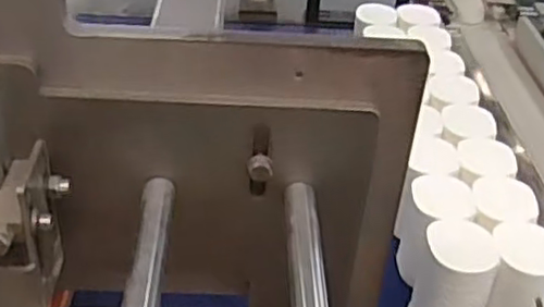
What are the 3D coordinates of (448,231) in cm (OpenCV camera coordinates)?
(21.3, 9.4, 85.2)

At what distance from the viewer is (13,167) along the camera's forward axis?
0.539m

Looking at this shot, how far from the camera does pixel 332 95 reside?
1.774 ft

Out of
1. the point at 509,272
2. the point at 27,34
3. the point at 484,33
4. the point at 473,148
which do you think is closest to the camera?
the point at 27,34

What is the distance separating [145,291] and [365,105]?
21.1 centimetres

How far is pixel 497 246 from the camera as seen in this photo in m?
0.837

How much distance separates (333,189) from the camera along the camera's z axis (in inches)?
22.87

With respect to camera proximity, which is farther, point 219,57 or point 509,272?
point 509,272

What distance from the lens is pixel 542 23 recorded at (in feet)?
5.481

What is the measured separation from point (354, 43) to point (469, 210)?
0.443 m

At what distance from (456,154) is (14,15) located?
2.215 ft

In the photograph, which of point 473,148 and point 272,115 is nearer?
point 272,115

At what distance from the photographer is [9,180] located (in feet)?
1.739

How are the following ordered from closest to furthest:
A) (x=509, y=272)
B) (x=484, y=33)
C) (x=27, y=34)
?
(x=27, y=34) → (x=509, y=272) → (x=484, y=33)

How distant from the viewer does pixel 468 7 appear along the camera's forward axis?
163.4 centimetres

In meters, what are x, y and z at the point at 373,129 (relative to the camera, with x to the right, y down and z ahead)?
(0.078, -0.019, 0.546)

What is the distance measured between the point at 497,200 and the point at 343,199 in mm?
398

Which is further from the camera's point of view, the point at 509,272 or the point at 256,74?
the point at 509,272

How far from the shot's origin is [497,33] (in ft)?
5.223

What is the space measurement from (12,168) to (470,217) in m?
0.566

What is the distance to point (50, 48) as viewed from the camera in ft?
1.681

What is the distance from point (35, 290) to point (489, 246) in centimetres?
53.5

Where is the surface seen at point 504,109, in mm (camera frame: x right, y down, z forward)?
(448, -85, 1371)
